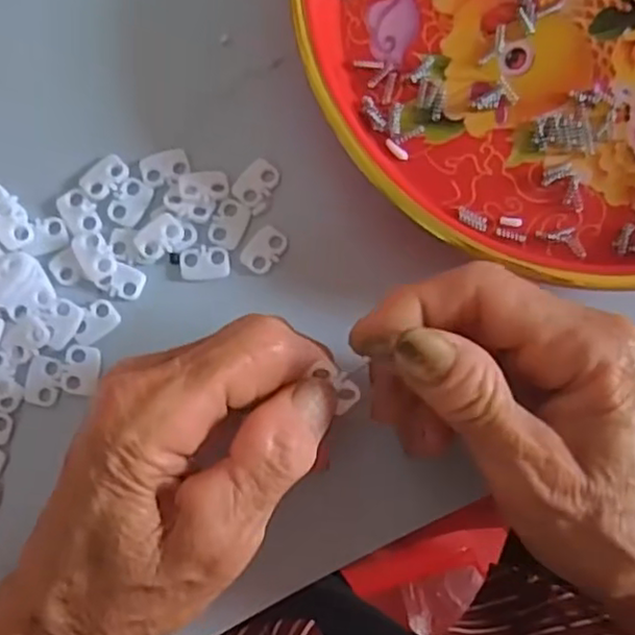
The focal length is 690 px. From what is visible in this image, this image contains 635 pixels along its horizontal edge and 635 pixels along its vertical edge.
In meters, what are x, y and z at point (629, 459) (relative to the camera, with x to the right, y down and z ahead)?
(0.088, 0.040, 0.182)

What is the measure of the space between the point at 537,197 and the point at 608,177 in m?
0.028

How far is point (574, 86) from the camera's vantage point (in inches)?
10.76

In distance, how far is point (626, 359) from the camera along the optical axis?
0.188 metres

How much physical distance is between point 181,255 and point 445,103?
115mm

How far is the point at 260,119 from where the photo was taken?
0.282m

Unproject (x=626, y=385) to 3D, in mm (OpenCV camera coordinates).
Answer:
(88, 20, 187)

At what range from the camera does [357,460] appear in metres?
0.256

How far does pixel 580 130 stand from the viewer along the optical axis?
26.7 cm

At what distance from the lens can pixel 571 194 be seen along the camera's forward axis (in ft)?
0.865

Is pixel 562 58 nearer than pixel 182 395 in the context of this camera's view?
No

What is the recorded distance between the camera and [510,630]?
410 mm

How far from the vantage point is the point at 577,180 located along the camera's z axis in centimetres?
26.4

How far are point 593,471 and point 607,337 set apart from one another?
0.125 ft

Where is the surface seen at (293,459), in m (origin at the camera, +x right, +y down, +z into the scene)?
(-0.006, 0.039, 0.184)

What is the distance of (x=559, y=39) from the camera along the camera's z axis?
0.278m

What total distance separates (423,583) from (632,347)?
0.788 m

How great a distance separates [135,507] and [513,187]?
18.1 centimetres

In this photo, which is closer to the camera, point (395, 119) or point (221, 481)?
point (221, 481)

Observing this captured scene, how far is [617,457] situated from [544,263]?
0.097 meters

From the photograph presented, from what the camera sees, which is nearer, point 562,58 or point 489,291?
point 489,291
